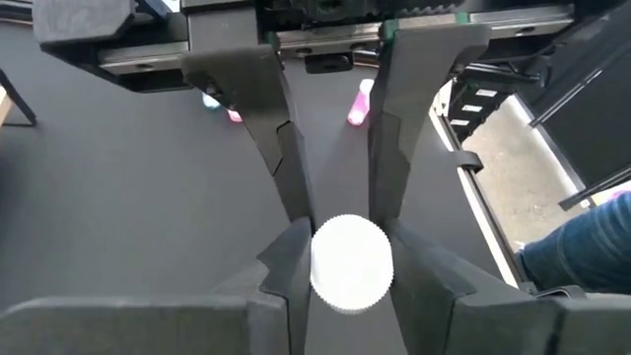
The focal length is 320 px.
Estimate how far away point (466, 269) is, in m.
0.068
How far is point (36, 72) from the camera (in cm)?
35.9
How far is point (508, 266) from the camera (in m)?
0.381
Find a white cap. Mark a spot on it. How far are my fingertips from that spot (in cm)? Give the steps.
Where the fingertips would meet: at (347, 236), depth ≈ 11.0 cm
White cap: at (352, 263), depth ≈ 9.3 cm
Forward = object depth - fingertip depth = 9.3 - 11.0 = -1.7 cm
Right of the fingertips ≈ 0.0 cm
Down from the fingertips ≈ 0.5 cm
Total distance = sqrt(forward^2 + right^2 + down^2) = sqrt((-1.7)^2 + 0.0^2 + 0.5^2) = 1.8 cm
